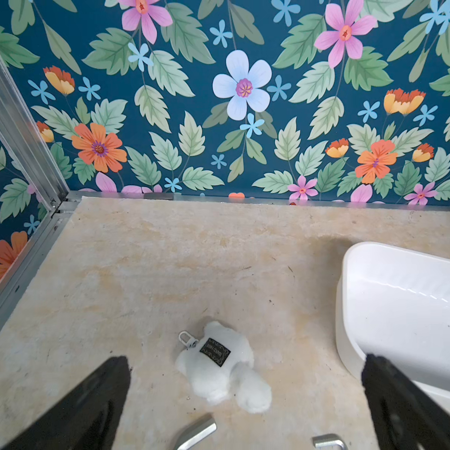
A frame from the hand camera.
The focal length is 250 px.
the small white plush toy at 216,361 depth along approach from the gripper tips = 10.6 centimeters
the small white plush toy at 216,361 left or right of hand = left
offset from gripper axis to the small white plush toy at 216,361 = 3.6 centimeters left; 14.0 centimeters down
